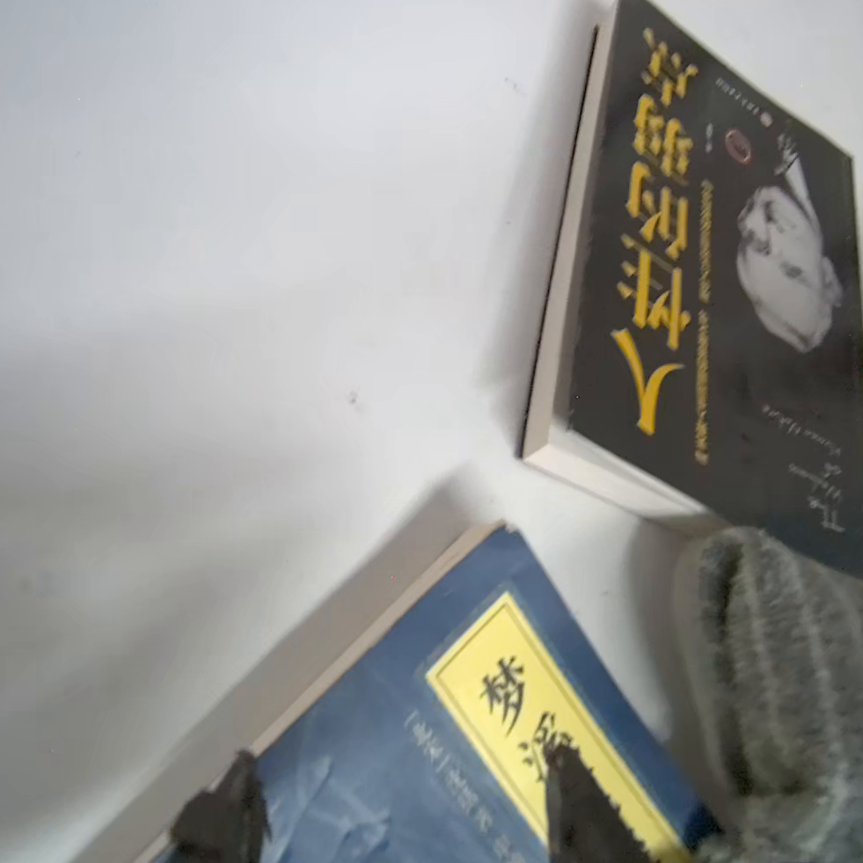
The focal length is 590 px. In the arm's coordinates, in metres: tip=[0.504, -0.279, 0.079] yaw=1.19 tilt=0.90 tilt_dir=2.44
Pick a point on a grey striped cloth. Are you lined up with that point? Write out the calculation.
Grey striped cloth: pixel (838, 699)
Spot straight below the gripper: (324, 749)
Error right in the image: about 0.134 m
Error up in the image: about 0.009 m
Image right, in the arm's axes = (cos(yaw), sin(yaw)) = (cos(1.19), sin(1.19)) = (0.372, 0.928)
Image up, in the arm's axes = (-sin(yaw), cos(yaw)) = (-0.928, 0.372)
Move = error right * image right + error up * image up = 0.134 * (0.372, 0.928) + 0.009 * (-0.928, 0.372) = (0.041, 0.128) m
Target = tip + move = (0.504, -0.279) + (0.041, 0.128) = (0.545, -0.151) m
Distance to move = sqrt(0.041^2 + 0.128^2) = 0.134 m
Lined up (within 0.02 m)? 0.134 >= 0.02, so no
